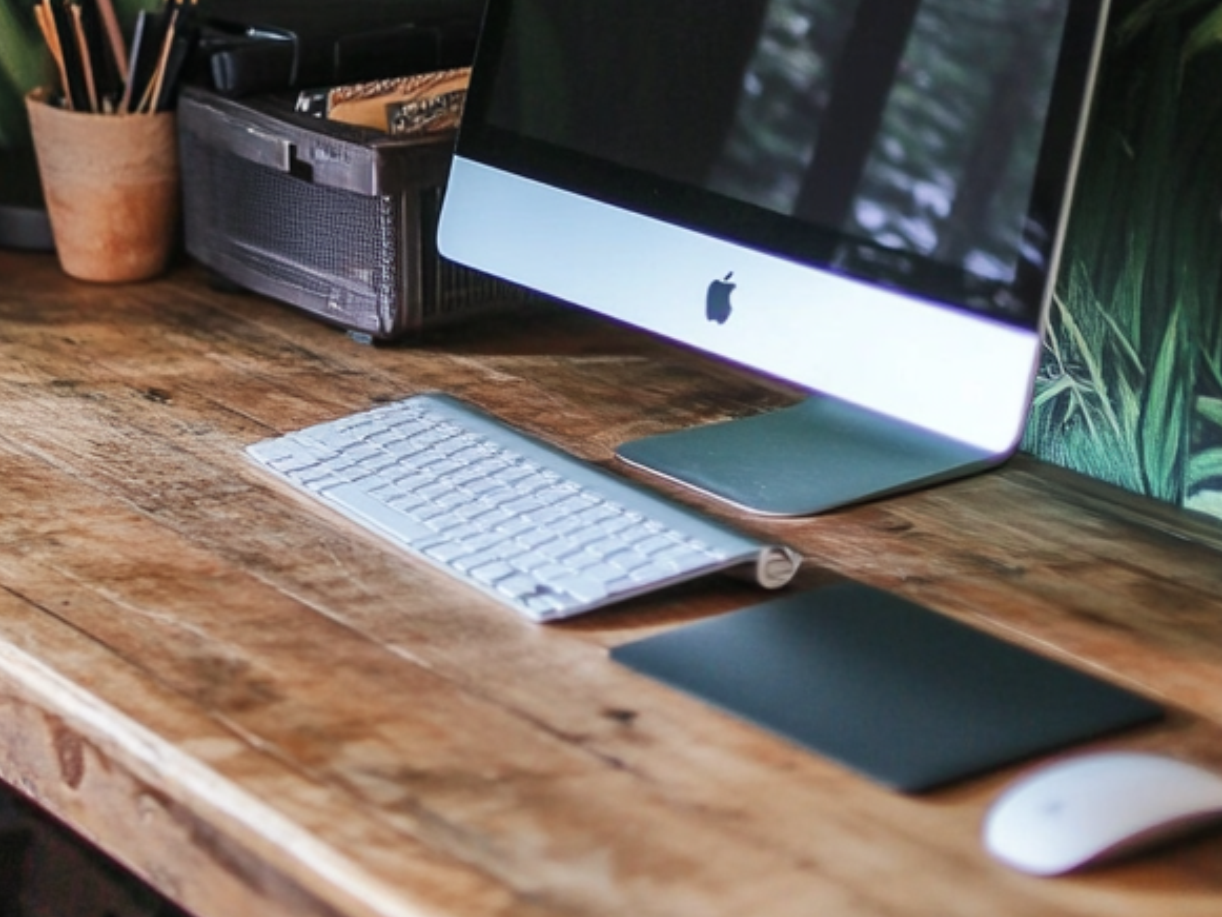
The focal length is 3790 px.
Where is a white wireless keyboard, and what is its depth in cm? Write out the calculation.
Position in the image: (512, 507)
Endpoints: (251, 446), (777, 587)
Apparent size = √((777 − 251)² + (587 − 446)²) = 545 px
True size ≈ 25.0 cm
Depth = focal length × true size ÷ apparent size = 3790 × 25.0 ÷ 545 = 173.9 cm
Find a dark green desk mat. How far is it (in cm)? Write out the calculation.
Position in the image: (888, 684)
Endpoints: (621, 644), (1153, 718)
Apparent size = √((1153 − 621)² + (718 − 644)²) = 537 px
True size ≈ 22.3 cm
Depth = focal length × true size ÷ apparent size = 3790 × 22.3 ÷ 537 = 157.4 cm
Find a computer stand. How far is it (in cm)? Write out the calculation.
Position in the image: (802, 457)
Endpoints: (619, 461), (1000, 457)
Apparent size = √((1000 − 619)² + (461 − 457)²) = 381 px
True size ≈ 18.4 cm
Depth = focal length × true size ÷ apparent size = 3790 × 18.4 ÷ 381 = 183.0 cm
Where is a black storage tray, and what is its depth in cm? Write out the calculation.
Position in the image: (324, 215)
Endpoints: (177, 133), (522, 306)
Apparent size = √((522 − 177)² + (306 − 133)²) = 386 px
True size ≈ 20.7 cm
Depth = focal length × true size ÷ apparent size = 3790 × 20.7 ÷ 386 = 203.2 cm
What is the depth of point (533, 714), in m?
1.562
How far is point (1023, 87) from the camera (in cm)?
167.8
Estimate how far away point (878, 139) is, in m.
1.740
